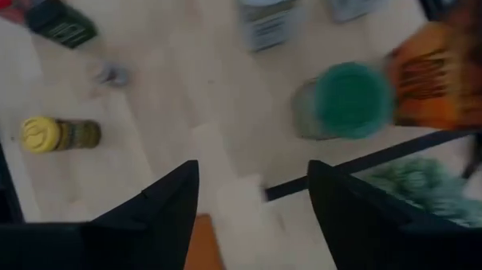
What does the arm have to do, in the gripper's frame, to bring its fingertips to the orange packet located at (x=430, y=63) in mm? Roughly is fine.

133 millimetres to the right; 35 millimetres up; 93 millimetres forward

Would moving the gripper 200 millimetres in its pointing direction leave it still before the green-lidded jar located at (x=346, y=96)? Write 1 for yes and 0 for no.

0

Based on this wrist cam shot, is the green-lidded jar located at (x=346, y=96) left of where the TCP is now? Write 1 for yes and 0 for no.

0

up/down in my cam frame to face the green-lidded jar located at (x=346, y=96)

Up

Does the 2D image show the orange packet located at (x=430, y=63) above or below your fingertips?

Above

